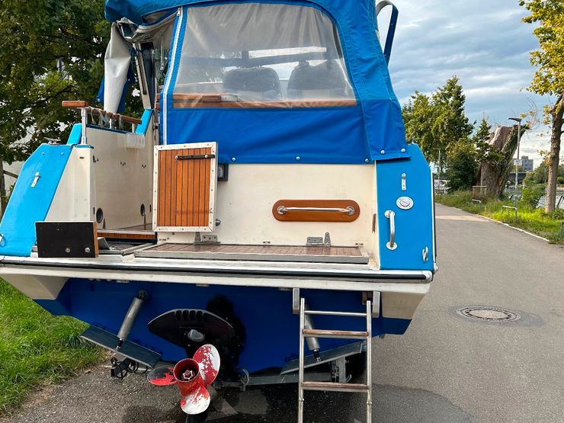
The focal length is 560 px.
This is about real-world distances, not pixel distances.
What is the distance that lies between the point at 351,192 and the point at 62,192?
6.31 ft

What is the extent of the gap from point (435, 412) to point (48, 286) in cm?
307

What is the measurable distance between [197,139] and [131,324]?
1.34 meters

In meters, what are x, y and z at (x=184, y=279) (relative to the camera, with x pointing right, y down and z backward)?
(-0.55, 0.38, -3.10)

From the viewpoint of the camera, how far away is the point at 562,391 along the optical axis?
4.83 meters

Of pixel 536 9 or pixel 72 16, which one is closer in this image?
pixel 72 16

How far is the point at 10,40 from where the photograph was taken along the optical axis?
7.25 meters

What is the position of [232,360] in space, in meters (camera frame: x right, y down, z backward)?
(-0.31, 0.93, -3.43)

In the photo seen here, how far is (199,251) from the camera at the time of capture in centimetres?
341

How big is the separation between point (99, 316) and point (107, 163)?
3.95 ft

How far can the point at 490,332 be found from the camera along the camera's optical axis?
6503 mm

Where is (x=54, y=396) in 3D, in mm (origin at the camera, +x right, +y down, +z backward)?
(-1857, 1512, -4408)

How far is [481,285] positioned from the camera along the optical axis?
29.5 ft

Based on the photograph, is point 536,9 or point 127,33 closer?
point 127,33

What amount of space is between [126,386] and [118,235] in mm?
1483

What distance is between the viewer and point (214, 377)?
3.16 meters

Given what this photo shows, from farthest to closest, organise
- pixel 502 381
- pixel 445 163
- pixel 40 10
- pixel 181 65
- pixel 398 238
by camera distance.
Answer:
pixel 445 163
pixel 40 10
pixel 502 381
pixel 181 65
pixel 398 238

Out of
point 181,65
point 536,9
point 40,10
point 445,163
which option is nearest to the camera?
point 181,65

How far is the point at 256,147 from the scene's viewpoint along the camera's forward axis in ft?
12.7

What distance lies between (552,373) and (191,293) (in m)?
3.74

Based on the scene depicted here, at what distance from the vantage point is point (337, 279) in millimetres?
3003

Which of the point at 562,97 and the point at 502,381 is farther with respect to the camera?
the point at 562,97

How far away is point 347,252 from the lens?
11.3 feet
